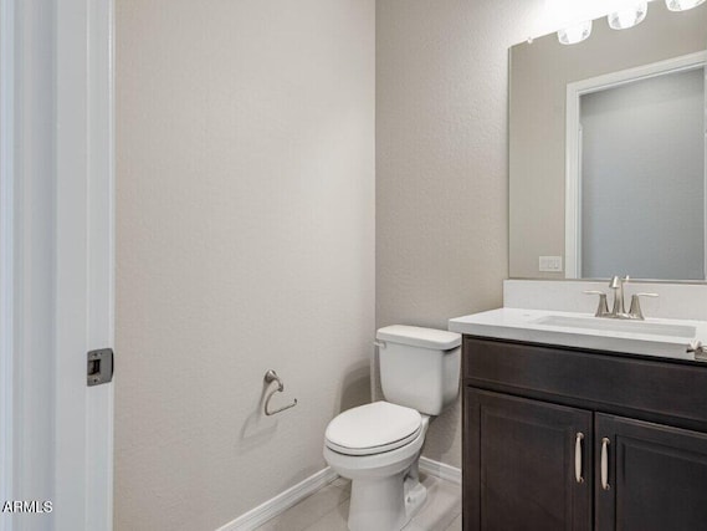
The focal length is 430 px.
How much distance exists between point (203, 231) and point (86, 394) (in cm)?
91

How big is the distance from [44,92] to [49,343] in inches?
15.5

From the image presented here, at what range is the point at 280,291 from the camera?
6.13ft

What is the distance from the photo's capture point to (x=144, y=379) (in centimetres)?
142

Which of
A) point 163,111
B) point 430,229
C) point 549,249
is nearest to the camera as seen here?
point 163,111

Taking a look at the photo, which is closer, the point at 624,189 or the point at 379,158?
the point at 624,189

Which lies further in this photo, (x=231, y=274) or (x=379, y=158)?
(x=379, y=158)

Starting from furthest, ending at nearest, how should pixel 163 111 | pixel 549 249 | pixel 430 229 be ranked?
pixel 430 229 > pixel 549 249 > pixel 163 111

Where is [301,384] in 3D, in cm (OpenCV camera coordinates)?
(-24, 55, 197)

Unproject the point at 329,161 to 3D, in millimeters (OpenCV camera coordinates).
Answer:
(-116, -513, 2104)

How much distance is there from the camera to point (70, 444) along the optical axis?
710 millimetres

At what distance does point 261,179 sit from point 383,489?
134cm

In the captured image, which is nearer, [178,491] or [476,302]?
[178,491]

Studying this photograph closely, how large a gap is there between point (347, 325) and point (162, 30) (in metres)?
1.48

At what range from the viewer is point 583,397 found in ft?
4.09

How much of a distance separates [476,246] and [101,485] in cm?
168

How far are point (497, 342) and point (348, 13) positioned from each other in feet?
5.92

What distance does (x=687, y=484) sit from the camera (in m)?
1.08

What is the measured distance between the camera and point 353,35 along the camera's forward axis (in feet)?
7.32

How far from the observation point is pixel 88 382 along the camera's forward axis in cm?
73

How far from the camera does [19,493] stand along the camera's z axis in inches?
26.5

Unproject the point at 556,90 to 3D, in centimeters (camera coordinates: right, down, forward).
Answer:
(86, -75, 180)

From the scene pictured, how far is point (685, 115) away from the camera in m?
1.52
